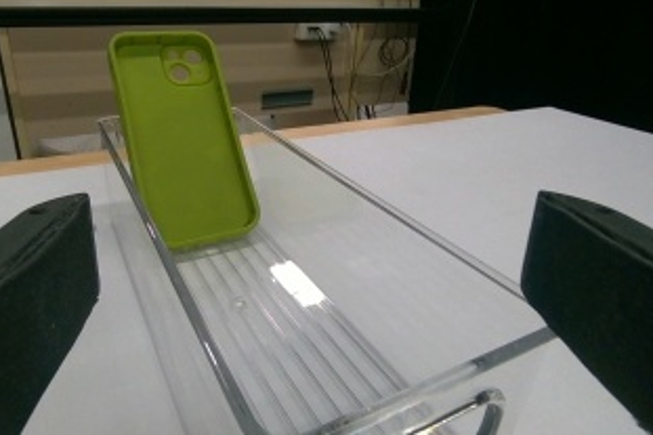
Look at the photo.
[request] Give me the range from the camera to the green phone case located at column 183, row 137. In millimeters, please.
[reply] 309
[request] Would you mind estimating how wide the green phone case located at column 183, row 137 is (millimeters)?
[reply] 77
